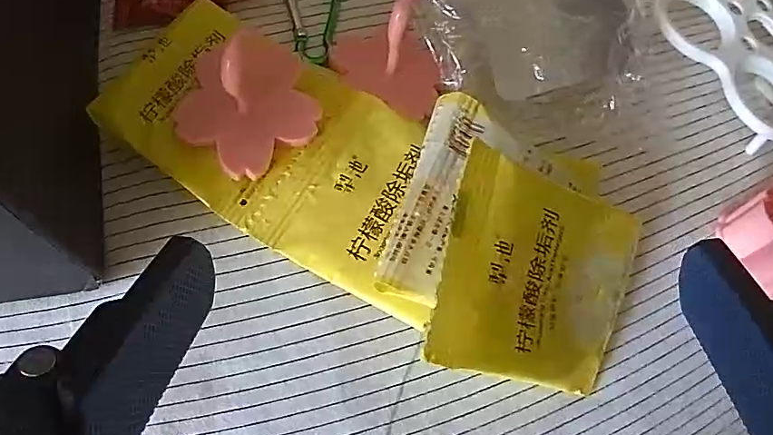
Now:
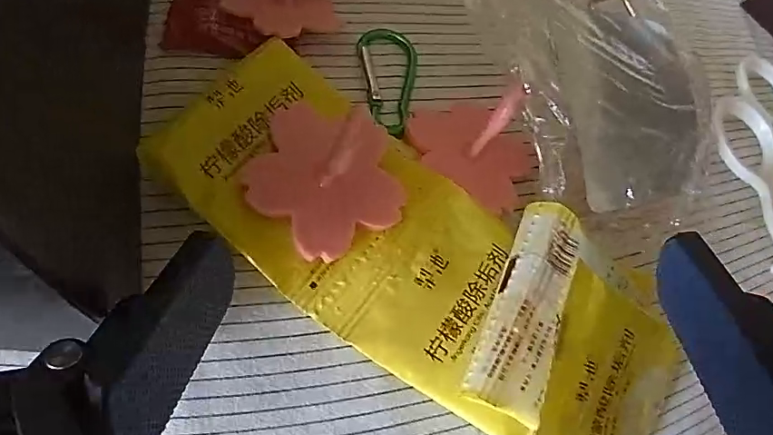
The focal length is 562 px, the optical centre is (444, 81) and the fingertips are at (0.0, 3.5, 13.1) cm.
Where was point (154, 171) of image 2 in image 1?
[105, 127]
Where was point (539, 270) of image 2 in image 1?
[440, 155]
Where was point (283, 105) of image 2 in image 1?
[207, 50]
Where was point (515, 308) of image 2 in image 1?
[416, 194]
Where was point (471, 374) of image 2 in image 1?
[380, 263]
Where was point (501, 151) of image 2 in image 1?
[423, 63]
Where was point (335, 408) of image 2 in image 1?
[277, 318]
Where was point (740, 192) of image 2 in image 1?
[700, 77]
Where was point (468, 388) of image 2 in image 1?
[377, 276]
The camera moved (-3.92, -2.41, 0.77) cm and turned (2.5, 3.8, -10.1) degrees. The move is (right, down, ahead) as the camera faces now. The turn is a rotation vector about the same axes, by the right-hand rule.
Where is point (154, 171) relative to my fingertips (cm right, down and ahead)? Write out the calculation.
Same point in image 1: (105, 127)
Lens distortion: too large to triangulate
Estimated depth ~ 13.8 cm
Right of the camera ~ -7.9 cm
Down from the camera ~ 2.5 cm
From the fingertips = (right, down, depth) - fingertips = (-7.9, 2.5, 13.8) - (0.0, 3.5, 13.1) = (-7.9, -1.0, 0.7) cm
Between the fingers? no
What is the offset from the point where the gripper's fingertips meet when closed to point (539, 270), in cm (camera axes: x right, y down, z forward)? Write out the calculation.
Same point in image 1: (440, 155)
Lens distortion: small
With the camera's turn undone = (440, 155) rotated by (-2.5, -3.8, 10.1) degrees = (387, 175)
Disparity in x = 387 - 539 = -152 px
Pixels from centre = 387 - 444 = -57 px
Depth = (focal length * move right - pixels from centre * move ahead) / disparity = (562 * (-3.92) - (-57) * 0.77) / (-152) = (-2203.04 - (-43.89)) / (-152) = -2159.15 / (-152) = 14.2 cm
Right of the camera ~ 2.5 cm
Down from the camera ~ 5.0 cm
From the fingertips = (right, down, depth) - fingertips = (2.5, 5.0, 14.2) - (0.0, 3.5, 13.1) = (2.5, 1.5, 1.1) cm
Between the fingers? maybe
